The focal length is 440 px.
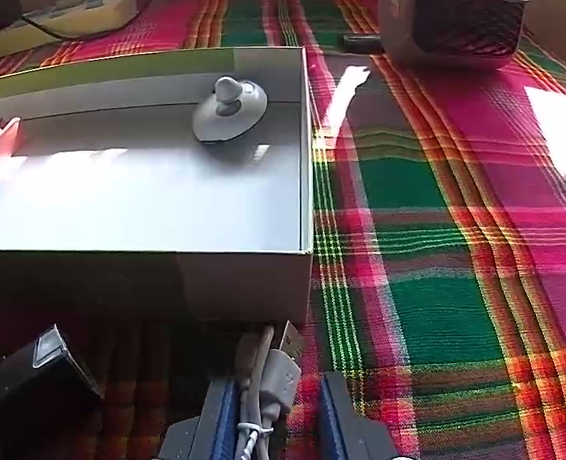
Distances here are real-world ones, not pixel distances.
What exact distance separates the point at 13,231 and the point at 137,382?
10.5 cm

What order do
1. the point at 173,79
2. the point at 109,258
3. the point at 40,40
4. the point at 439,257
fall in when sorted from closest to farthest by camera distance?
1. the point at 109,258
2. the point at 439,257
3. the point at 173,79
4. the point at 40,40

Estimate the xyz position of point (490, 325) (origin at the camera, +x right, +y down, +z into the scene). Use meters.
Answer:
(0.075, 0.033, 0.143)

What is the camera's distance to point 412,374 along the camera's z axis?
0.418ft

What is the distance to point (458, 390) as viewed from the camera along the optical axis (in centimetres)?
12.5

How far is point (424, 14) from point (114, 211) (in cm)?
22.7

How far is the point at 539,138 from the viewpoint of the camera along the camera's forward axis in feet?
0.775

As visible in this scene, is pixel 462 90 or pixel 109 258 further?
pixel 462 90

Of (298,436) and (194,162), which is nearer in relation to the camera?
(298,436)

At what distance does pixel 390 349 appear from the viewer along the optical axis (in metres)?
0.134

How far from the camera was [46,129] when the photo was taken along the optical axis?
23.3cm

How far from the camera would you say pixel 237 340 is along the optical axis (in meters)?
0.137

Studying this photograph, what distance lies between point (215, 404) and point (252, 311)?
4.1 cm

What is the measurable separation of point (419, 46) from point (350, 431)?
262 mm

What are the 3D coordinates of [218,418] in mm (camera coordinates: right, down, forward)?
(-14, 41, 90)

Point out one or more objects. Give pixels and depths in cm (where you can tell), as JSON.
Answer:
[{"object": "box", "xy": [62, 269], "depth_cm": 12.2}, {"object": "grey USB cable", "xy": [265, 390]}]

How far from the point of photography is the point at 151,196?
0.189 meters

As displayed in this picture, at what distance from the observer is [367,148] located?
0.216 m
